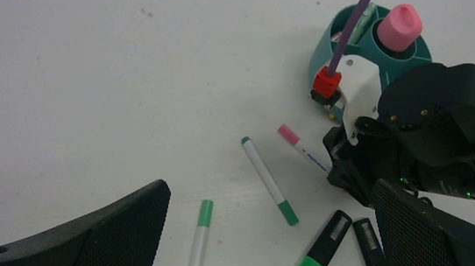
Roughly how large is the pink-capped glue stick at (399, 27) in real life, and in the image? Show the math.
Actual span ≈ 4.1 cm
Edge pixels: (387, 15), (414, 41)
Apparent span = sqrt((414 - 387)^2 + (41 - 15)^2) = 37 px
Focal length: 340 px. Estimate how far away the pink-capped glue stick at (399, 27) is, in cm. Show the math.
Depth = focal length * actual span / apparent span = 340 * 4.1 / 37 = 37.7 cm
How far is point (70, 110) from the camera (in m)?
0.381
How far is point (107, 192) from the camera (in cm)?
36.3
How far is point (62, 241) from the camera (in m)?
0.082
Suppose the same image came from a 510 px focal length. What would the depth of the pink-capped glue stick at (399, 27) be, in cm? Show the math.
Depth = focal length * actual span / apparent span = 510 * 4.1 / 37 = 56.5 cm
